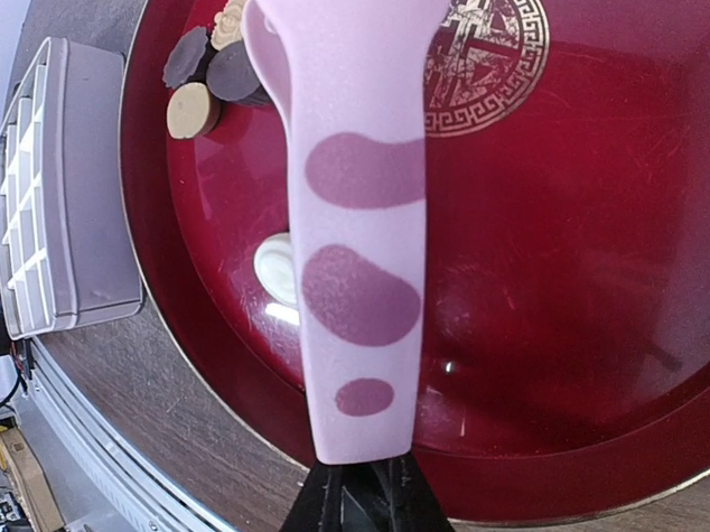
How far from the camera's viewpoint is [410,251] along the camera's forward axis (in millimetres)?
64

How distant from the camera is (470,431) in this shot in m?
0.115

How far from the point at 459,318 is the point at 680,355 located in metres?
0.072

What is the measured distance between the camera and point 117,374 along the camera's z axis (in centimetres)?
23.2

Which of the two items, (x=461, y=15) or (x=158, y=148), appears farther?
(x=158, y=148)

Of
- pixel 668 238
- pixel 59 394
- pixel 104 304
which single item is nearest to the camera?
pixel 668 238

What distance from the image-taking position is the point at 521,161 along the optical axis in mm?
100

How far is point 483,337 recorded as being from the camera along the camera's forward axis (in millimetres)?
111

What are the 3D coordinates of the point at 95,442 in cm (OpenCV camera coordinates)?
(-25.2, 17.2, 28.2)

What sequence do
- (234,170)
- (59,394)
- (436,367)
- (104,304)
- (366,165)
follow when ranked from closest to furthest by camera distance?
(366,165) → (436,367) → (234,170) → (104,304) → (59,394)

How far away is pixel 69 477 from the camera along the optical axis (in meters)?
0.367

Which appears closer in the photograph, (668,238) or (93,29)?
(668,238)

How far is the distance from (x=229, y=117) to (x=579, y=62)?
0.443ft

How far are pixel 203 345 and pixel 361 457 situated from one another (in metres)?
0.099

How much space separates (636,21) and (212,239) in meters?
0.181

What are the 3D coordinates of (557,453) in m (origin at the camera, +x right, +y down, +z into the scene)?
(0.065, 0.060, 0.100)

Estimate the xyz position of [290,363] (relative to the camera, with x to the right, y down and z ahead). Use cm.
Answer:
(-2.5, 3.8, 14.6)

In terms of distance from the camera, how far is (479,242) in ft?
0.356

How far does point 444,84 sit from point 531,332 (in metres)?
0.080

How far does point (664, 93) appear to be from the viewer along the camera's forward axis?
0.250ft

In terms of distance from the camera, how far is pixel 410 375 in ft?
0.226

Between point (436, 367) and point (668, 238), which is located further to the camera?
point (436, 367)

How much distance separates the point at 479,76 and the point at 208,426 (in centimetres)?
20.4
